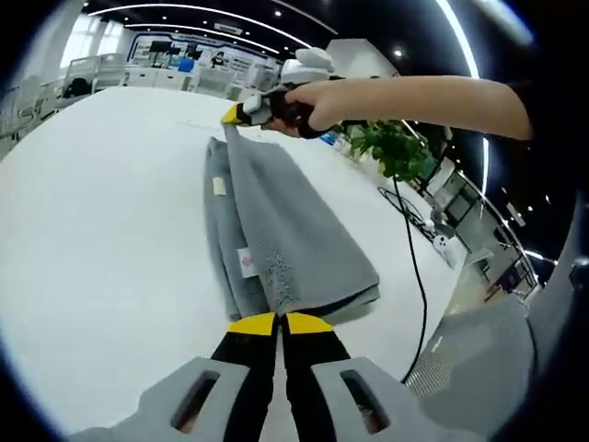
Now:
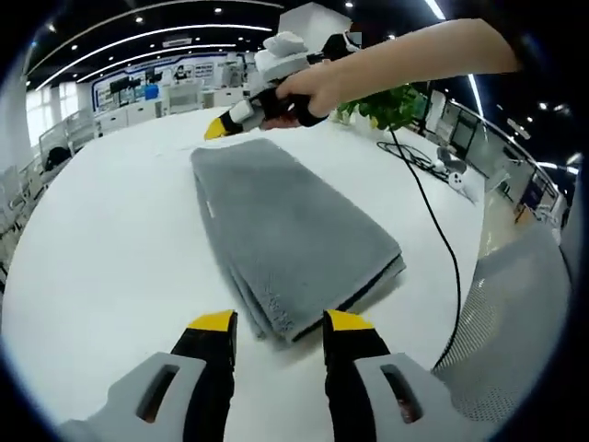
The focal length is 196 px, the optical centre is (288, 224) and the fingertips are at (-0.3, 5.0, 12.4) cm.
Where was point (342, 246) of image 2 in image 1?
[330, 259]
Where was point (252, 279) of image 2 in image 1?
[249, 259]
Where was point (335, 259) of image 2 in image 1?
[321, 268]
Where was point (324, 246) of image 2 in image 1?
[314, 254]
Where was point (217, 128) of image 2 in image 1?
[231, 115]
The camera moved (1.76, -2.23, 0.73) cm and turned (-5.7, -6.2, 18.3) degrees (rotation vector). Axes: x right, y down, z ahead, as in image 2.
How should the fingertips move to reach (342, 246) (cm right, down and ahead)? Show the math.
Match in image 1: (330, 259)
Lens distortion: small
With the camera's turn undone = (330, 259) rotated by (5.7, 6.2, -18.3) degrees = (358, 222)
Disparity in y = 222 - 246 = -24 px
Pixels from centre = 222 - 224 = -2 px
Depth = (focal length × move down - pixels from centre × move ahead) / disparity = (196 × (-2.23) - (-2) × 0.73) / (-24) = (-437.08 - (-1.46)) / (-24) = -435.62 / (-24) = 18.2 cm
Right of the camera ≈ 5.2 cm
Down from the camera ≈ 2.1 cm
From the fingertips = (right, down, depth) - fingertips = (5.2, 2.1, 18.2) - (-0.3, 5.0, 12.4) = (5.5, -2.9, 5.8) cm
If I closed now, would that point be between the fingertips? no
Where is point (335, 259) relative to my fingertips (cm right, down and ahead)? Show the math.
Match in image 1: (321, 268)
Lens distortion: small
With the camera's turn undone = (321, 268) rotated by (5.7, 6.2, -18.3) degrees = (352, 233)
Disparity in y = 233 - 259 = -26 px
Pixels from centre = 233 - 224 = 9 px
Depth = (focal length × move down - pixels from centre × move ahead) / disparity = (196 × (-2.23) - 9 × 0.73) / (-26) = (-437.08 - 6.57) / (-26) = -443.65 / (-26) = 17.1 cm
Right of the camera ≈ 4.2 cm
Down from the camera ≈ 3.2 cm
From the fingertips = (right, down, depth) - fingertips = (4.2, 3.2, 17.1) - (-0.3, 5.0, 12.4) = (4.5, -1.8, 4.7) cm
If I closed now, would that point be between the fingertips? no
